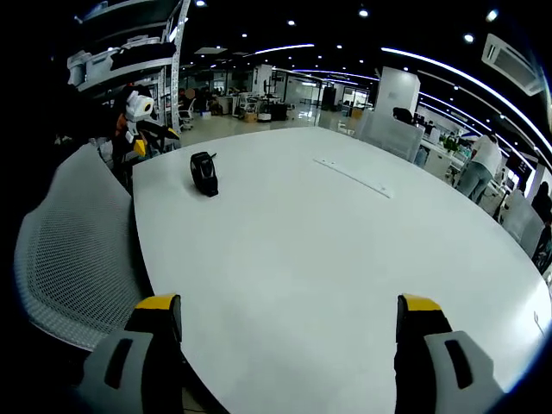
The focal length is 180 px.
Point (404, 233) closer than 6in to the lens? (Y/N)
N
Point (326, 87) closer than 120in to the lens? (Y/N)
N
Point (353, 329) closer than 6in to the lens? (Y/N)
N
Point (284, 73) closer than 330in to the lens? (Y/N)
Y
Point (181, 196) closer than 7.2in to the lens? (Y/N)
N
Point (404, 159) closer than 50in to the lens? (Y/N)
Y
